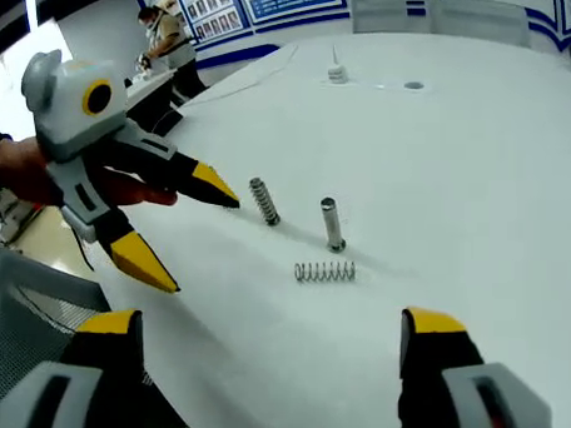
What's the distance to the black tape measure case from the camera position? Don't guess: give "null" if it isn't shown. null
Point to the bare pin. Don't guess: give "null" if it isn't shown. x=332, y=223
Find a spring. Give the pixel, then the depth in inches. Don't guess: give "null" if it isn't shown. x=324, y=270, 9.0 inches
